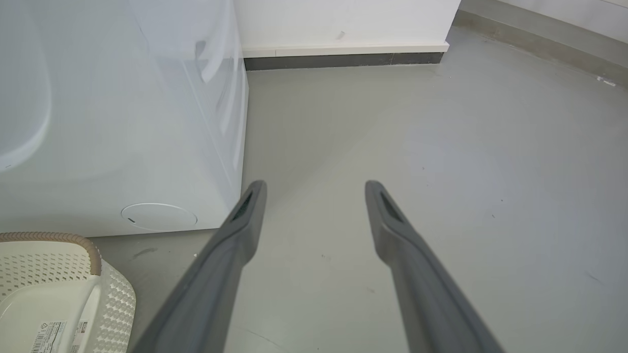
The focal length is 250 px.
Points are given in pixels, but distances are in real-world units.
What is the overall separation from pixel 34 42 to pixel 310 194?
465mm

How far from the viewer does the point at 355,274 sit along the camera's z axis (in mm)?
466

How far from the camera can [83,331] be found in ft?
0.898

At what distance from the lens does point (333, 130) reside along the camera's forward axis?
27.23 inches

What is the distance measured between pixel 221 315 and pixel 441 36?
1.007 meters

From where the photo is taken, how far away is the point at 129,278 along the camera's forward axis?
442 millimetres

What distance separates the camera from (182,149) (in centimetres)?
29.5

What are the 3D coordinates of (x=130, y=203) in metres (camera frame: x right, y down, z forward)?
(-0.280, 0.041, 0.373)

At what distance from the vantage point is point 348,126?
2.297ft

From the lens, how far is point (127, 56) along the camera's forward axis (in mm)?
200

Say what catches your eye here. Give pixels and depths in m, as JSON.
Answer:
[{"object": "washing machine", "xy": [139, 120], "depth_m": 0.254}, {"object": "wall", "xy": [344, 19], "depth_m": 0.752}, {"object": "basket", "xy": [53, 237], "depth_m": 0.326}, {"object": "round flush cap", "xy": [159, 215], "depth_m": 0.414}]

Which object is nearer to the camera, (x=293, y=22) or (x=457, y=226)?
(x=457, y=226)

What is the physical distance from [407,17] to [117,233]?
0.936 m

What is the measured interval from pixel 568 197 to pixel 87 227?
100.9cm

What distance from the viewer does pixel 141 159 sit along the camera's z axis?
299mm

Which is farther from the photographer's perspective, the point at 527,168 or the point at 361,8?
the point at 361,8

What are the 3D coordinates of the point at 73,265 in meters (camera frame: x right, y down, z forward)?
(-0.384, 0.143, 0.381)

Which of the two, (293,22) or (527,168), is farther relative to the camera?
(293,22)
